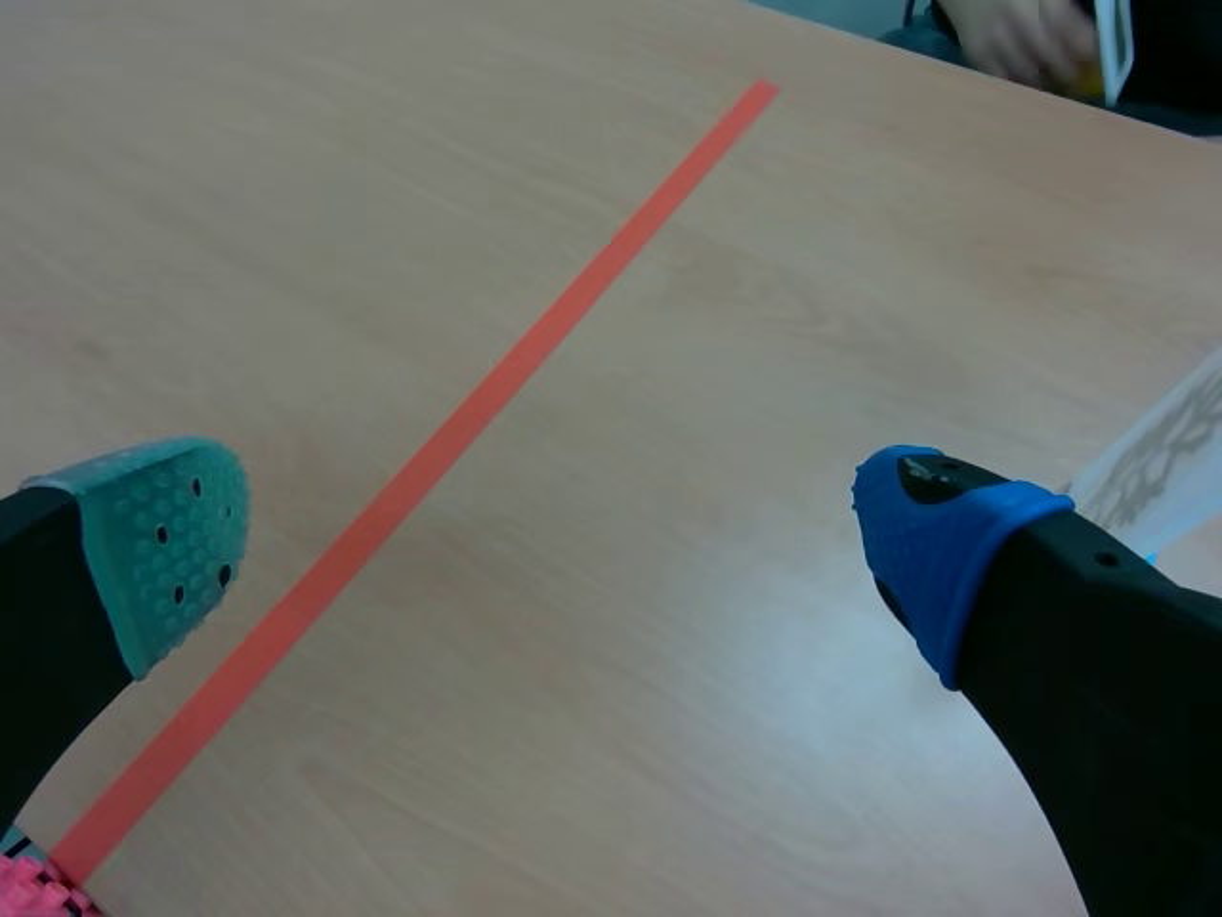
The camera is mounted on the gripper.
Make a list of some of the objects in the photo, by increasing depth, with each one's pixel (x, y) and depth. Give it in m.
1. clear plastic bag: [1161, 480], 0.261 m
2. red tape strip: [104, 826], 0.292 m

